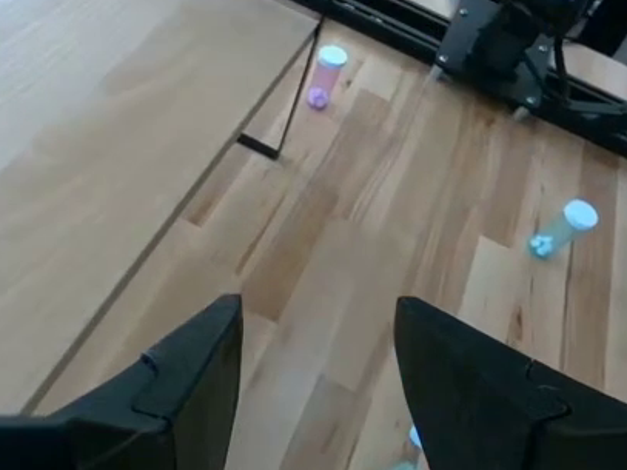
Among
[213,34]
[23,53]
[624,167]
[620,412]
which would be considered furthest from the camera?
[624,167]

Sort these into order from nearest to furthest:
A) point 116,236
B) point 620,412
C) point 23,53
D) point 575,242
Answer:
point 620,412, point 116,236, point 23,53, point 575,242

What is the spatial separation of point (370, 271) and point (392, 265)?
0.022 m

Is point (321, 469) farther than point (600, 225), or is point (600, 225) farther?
point (600, 225)

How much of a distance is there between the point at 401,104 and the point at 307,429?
0.352m

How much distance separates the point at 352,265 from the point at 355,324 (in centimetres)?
5.2

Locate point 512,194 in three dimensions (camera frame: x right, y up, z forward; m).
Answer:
(0.198, 0.040, 0.511)

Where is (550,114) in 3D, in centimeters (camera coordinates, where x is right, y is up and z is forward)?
(26.6, 13.6, 57.7)

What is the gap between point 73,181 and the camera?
0.233 meters

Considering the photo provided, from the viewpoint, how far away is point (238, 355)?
0.316 ft

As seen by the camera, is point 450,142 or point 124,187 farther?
point 450,142

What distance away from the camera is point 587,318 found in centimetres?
45.4

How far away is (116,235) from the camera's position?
22.5 cm

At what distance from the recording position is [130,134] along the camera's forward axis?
0.255 meters

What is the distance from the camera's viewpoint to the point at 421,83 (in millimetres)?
567

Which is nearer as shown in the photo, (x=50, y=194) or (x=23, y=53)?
(x=50, y=194)

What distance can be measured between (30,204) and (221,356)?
0.188 metres

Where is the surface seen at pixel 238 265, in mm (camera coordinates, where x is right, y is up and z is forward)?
(-61, -25, 398)

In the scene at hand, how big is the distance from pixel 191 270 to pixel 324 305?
0.108 meters

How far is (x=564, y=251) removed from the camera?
487 mm

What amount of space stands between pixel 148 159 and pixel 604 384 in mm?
400

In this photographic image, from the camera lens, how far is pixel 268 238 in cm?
41.8

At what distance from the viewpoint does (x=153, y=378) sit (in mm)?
67
